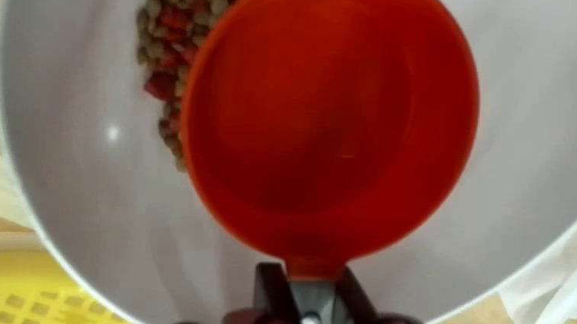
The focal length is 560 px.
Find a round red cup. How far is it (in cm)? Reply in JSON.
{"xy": [329, 114], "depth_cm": 18.0}
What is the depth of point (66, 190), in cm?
16.0
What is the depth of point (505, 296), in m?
0.300
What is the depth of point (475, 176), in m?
0.216
